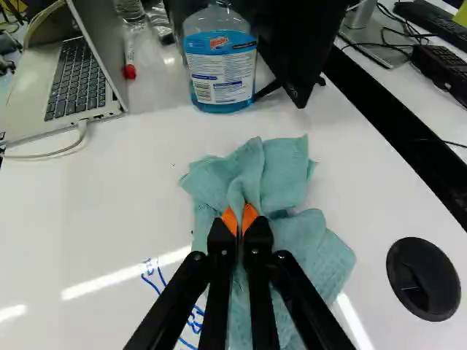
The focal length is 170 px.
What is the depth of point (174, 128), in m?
0.292
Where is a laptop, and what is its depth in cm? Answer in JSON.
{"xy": [67, 82], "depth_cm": 32.3}
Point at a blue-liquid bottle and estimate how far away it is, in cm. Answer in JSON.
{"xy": [220, 43], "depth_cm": 21.3}
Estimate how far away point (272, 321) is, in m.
0.086
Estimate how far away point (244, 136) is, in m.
0.285
